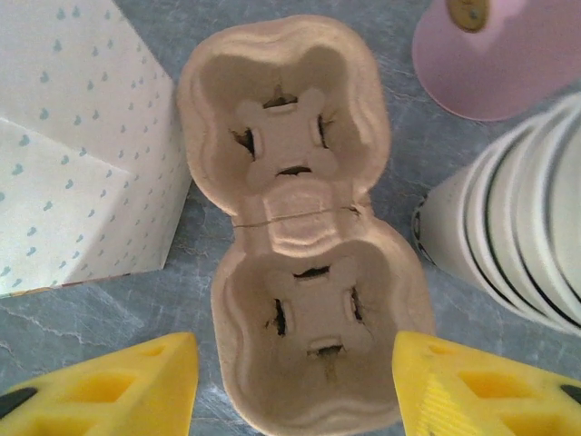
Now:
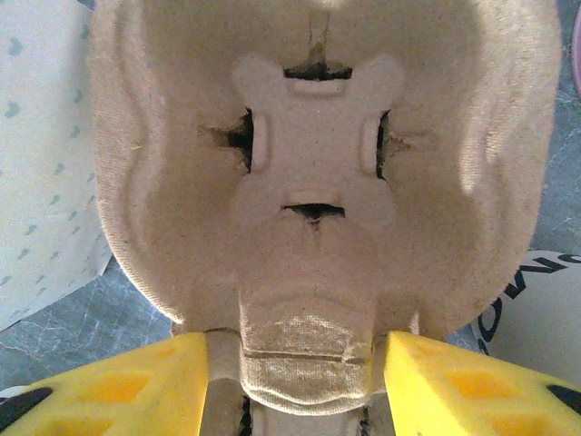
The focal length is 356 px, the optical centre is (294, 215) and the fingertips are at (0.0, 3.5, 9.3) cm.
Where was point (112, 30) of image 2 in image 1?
[188, 88]
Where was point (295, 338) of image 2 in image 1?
[294, 206]
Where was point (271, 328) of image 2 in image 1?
[282, 203]
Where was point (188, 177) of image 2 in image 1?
[227, 152]
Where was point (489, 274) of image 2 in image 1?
[376, 155]
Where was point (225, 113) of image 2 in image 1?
[237, 126]
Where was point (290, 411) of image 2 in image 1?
[301, 254]
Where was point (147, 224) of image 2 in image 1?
[212, 171]
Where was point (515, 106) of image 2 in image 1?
[364, 84]
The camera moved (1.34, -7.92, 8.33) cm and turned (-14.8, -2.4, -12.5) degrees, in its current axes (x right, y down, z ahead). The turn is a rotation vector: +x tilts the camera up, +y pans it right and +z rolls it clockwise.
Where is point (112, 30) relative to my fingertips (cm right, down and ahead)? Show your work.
In image 1: (188, 88)
Lens distortion: small
Corrected for the turn = (188, 88) rotated by (14.8, 2.4, 12.5) degrees = (234, -49)
Shift in x = 234 − 112 = 122 px
Pixels from centre = 234 − 294 = -60 px
Depth = (focal length × move right − pixels from centre × move ahead) / shift = (356 × 1.34 − (-60) × 8.33) / 122 = (477.04 − (-499.8)) / 122 = 976.84 / 122 = 8.0 cm
Right of the camera = (x − centre x) × depth / focal length = (112 − 294) × 8.0 / 356 = -4.1 cm
Down from the camera = (y − centre y) × depth / focal length = (30 − 215) × 8.0 / 356 = -4.2 cm
Offset = (right, down, depth) − fingertips = (-4.1, -4.2, 8.0) − (0.0, 3.5, 9.3) = (-4.1, -7.7, -1.3) cm
Between the fingers? no
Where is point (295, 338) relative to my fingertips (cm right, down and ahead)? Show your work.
In image 1: (294, 206)
Lens distortion: small
Corrected for the turn = (294, 206) rotated by (14.8, 2.4, 12.5) degrees = (322, 114)
Shift in y = 114 − 338 = -224 px
Pixels from centre = 114 − 215 = -101 px
Depth = (focal length × move down − pixels from centre × move ahead) / shift = (356 × (-7.92) − (-101) × 8.33) / (-224) = (-2819.52 − (-841.33)) / (-224) = -1978.19 / (-224) = 8.8 cm
Right of the camera = (x − centre x) × depth / focal length = (295 − 294) × 8.8 / 356 = 0.0 cm
Down from the camera = (y − centre y) × depth / focal length = (338 − 215) × 8.8 / 356 = 3.0 cm
Offset = (right, down, depth) − fingertips = (0.0, 3.0, 8.8) − (0.0, 3.5, 9.3) = (0.0, -0.5, -0.5) cm
Between the fingers? yes
